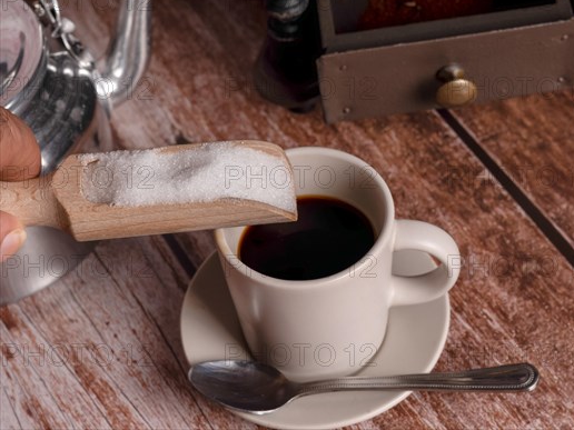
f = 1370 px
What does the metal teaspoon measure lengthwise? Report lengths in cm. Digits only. 14.5
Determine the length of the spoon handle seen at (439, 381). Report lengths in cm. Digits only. 9.9
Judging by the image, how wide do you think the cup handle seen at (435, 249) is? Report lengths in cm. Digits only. 2.8
